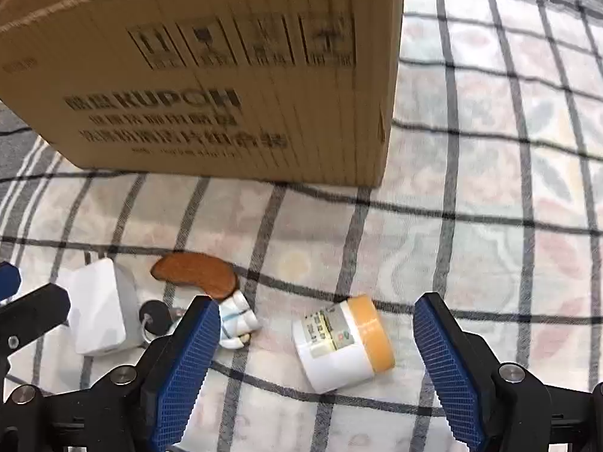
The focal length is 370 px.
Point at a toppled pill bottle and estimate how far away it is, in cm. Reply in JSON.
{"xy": [340, 350], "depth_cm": 15.2}
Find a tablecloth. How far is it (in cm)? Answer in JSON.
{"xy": [550, 213], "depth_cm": 20.2}
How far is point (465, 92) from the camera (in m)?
0.243
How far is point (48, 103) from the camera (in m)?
0.161
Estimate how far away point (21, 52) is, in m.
0.119
